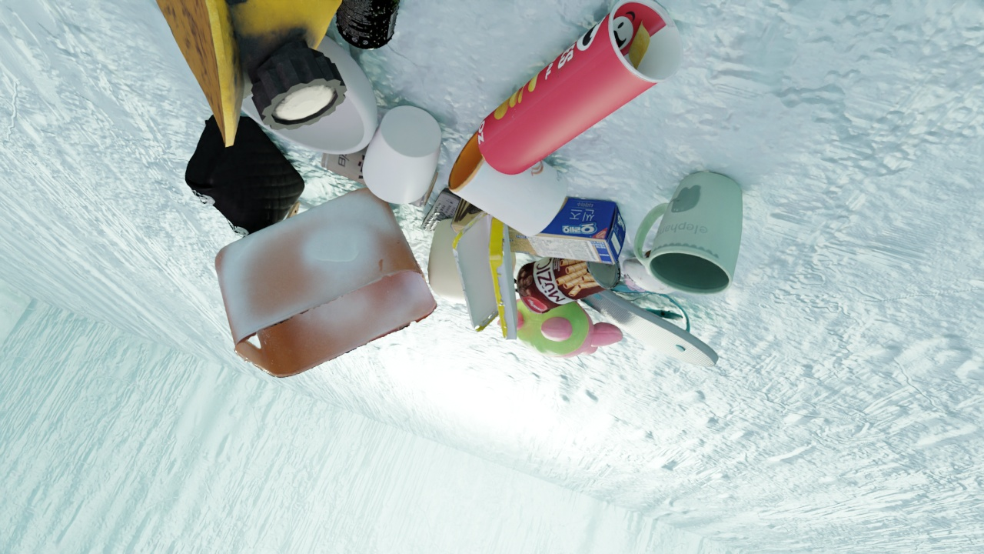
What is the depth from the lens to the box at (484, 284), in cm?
88.0
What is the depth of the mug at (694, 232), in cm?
71.6
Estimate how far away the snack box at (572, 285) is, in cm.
91.3
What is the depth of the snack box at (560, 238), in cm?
86.1
